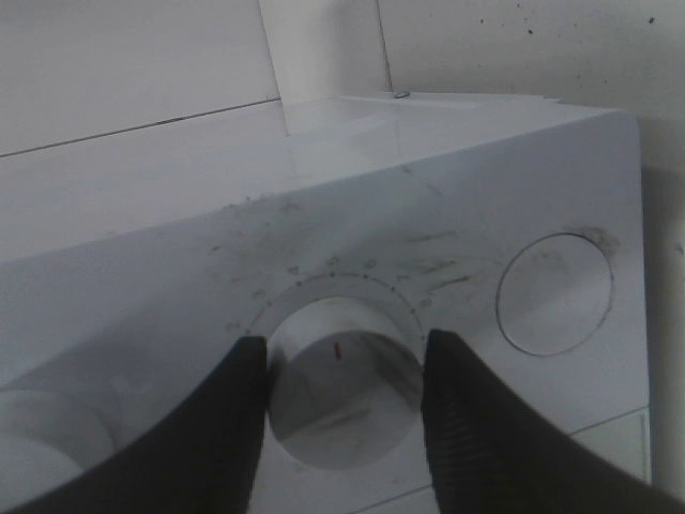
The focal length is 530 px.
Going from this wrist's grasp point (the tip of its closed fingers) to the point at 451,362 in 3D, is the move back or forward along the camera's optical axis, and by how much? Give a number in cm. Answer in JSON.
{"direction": "back", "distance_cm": 1.9}

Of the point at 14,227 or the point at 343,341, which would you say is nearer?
the point at 343,341

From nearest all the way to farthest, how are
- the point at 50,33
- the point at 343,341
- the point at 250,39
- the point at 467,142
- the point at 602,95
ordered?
the point at 343,341 → the point at 467,142 → the point at 602,95 → the point at 50,33 → the point at 250,39

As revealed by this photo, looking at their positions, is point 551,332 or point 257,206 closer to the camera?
point 257,206

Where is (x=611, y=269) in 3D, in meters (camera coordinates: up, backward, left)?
(-0.009, -0.149, -0.075)

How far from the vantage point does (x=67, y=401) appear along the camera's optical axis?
0.396ft

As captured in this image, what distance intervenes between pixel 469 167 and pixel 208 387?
0.08 metres

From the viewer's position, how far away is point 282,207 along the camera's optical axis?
124 millimetres

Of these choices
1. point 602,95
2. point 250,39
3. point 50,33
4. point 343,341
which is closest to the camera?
point 343,341

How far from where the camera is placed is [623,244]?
14.8cm

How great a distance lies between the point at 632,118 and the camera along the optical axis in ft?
0.46

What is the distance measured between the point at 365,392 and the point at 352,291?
25mm

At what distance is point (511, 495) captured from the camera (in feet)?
0.22

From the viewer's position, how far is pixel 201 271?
12.3cm

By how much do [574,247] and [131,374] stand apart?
4.59 inches

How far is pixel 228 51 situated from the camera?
0.85 metres

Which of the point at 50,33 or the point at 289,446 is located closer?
the point at 289,446

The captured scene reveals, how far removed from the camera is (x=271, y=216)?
0.12 metres

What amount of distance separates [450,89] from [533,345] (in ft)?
0.58

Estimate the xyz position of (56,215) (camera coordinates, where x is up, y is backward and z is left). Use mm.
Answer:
(5, -145, 77)

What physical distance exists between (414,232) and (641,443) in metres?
0.11

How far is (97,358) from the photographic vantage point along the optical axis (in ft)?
0.40

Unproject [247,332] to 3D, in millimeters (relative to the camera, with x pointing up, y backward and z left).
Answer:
(-23, -129, 23)

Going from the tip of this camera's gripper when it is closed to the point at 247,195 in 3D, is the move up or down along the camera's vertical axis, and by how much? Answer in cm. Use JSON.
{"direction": "up", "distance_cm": 4.1}

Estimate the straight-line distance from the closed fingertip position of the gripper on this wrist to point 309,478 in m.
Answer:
0.04

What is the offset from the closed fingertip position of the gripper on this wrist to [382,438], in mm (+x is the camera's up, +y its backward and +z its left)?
(-15, -3, -9)

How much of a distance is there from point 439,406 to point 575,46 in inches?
5.51
